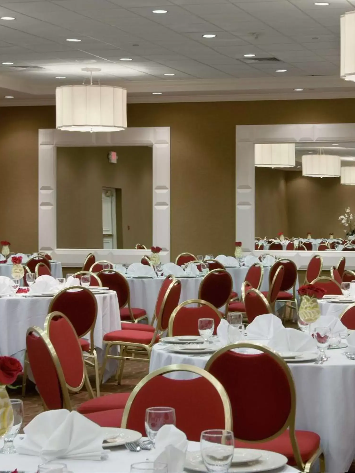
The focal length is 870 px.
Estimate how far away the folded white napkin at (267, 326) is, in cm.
484.8
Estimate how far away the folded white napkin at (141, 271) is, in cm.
982.0
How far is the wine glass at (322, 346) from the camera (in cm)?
433.2
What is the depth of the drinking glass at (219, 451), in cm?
210.4
